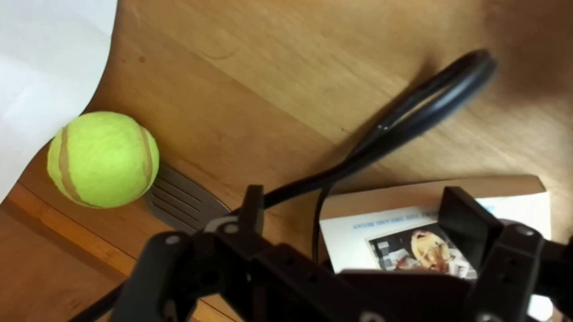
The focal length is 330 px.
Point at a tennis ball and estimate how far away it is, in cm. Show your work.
Position in the image: (103, 160)
Edges: (102, 111), (102, 208)
Size in the image = 208 - 111 = 97 px
Physical size: about 5.8 cm
Distance from the camera = focal length * physical size / size in the image = 330 * 5.8 / 97 = 19.7 cm
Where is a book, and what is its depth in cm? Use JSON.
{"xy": [353, 237], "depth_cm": 17.6}
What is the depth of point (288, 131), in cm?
19.1
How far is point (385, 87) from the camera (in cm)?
15.5
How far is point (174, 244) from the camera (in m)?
0.10
